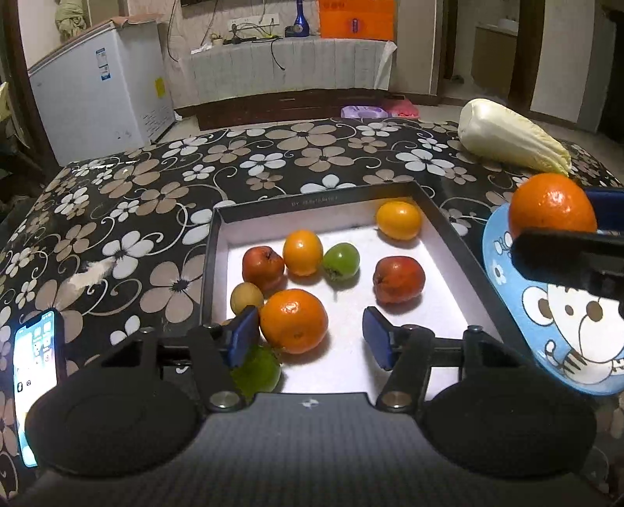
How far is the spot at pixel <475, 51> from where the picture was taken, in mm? 2451 mm
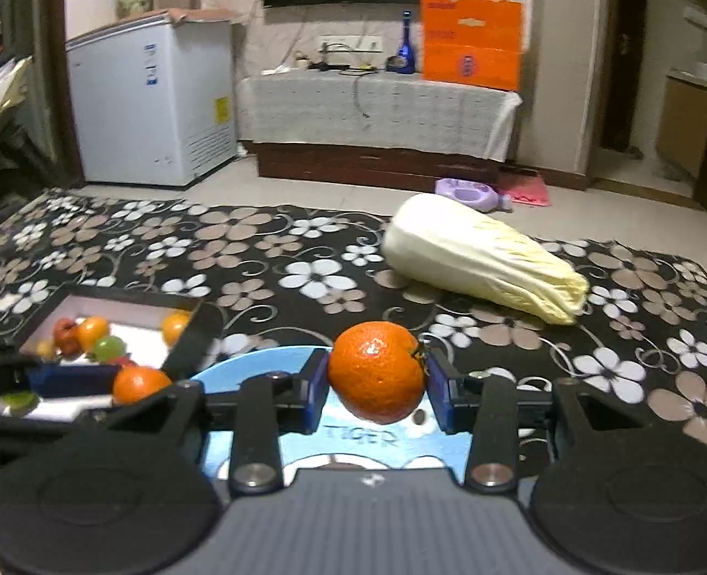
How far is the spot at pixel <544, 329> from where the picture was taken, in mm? 350 mm
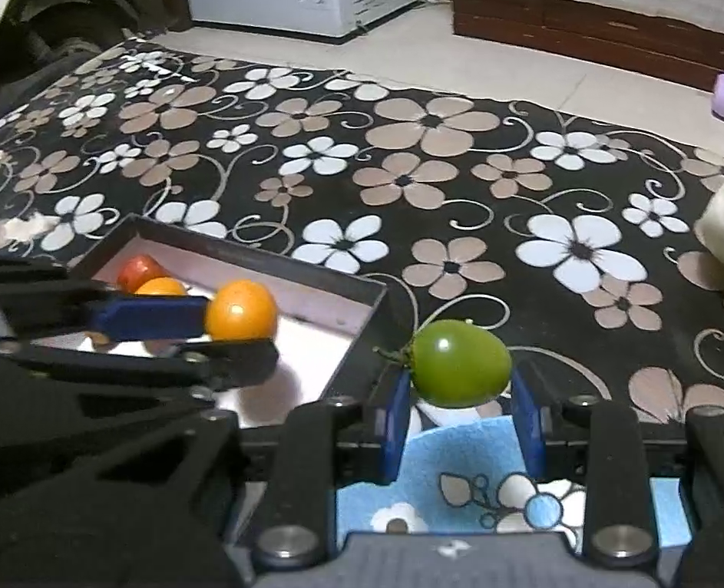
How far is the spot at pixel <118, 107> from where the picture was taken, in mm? 547 mm
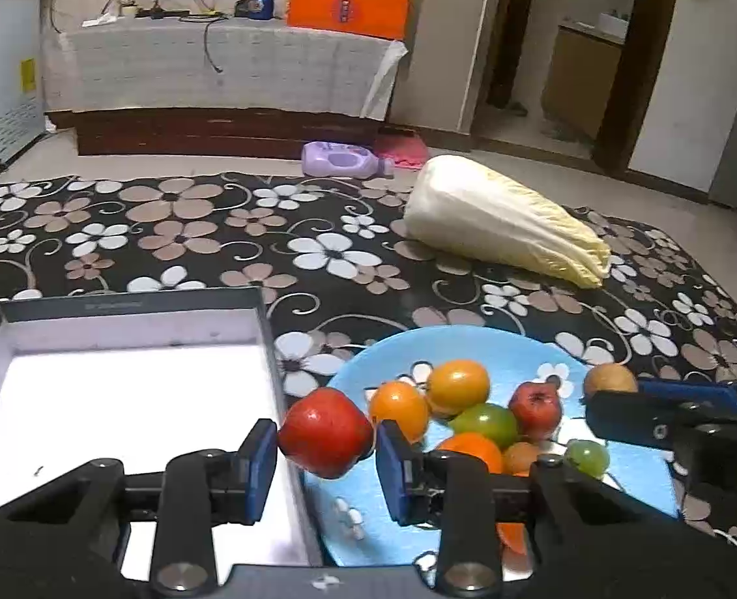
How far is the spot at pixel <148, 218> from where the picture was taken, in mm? 423 mm
